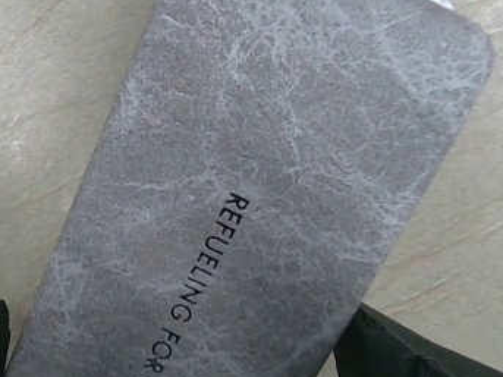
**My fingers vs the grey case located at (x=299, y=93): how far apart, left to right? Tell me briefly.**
That's 2.6 cm right.

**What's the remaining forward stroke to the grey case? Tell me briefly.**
Around 1.4 cm forward.

